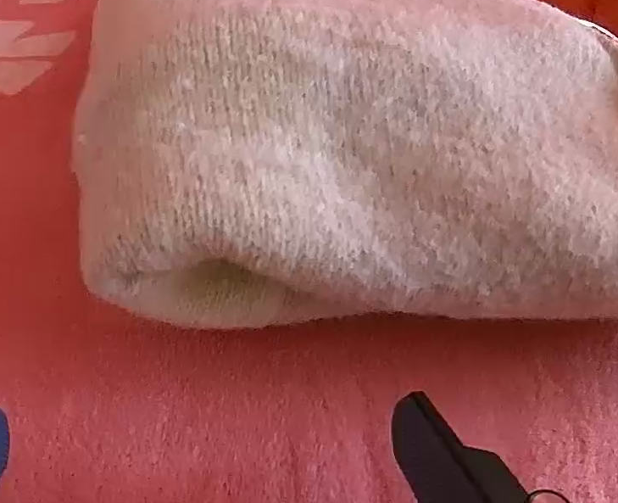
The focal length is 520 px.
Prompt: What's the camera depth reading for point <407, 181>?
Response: 12.9 centimetres

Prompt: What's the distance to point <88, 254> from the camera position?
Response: 11.8 centimetres

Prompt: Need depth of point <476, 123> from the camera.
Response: 13.4 centimetres

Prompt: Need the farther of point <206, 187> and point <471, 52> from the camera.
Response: point <471, 52>

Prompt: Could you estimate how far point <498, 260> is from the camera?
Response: 13.2 centimetres

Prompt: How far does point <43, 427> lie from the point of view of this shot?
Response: 12.1 centimetres

